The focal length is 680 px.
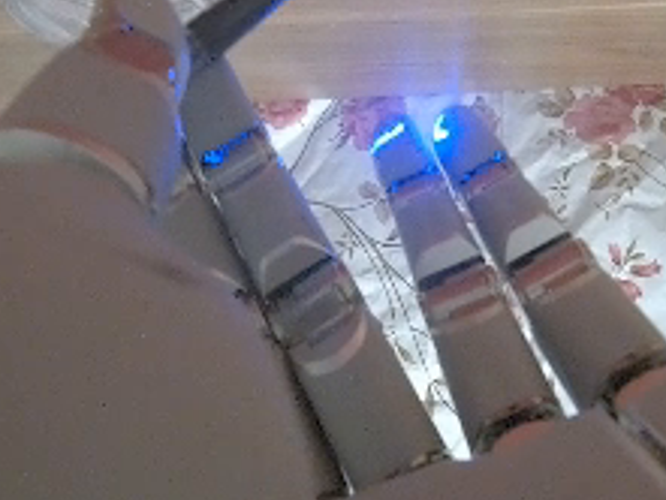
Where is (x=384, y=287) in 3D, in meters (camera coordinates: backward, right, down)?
(-0.600, 0.048, 0.032)

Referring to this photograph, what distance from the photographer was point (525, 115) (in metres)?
0.61

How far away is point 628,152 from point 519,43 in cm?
15.5

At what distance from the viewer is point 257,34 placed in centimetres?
49.1

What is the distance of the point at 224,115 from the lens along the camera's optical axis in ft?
0.47

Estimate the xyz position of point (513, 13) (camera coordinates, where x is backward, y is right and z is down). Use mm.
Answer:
(-454, 123, -144)

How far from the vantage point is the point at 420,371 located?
0.59 metres

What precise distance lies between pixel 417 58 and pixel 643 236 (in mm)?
238

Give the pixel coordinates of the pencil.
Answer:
(242, 4)

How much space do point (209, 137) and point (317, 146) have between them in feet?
1.62

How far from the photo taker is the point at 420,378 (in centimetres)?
58.6

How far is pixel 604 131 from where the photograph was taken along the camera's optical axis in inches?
23.30

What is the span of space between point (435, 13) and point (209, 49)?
339mm

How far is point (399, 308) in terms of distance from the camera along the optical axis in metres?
0.59

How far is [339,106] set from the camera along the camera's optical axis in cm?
63.3
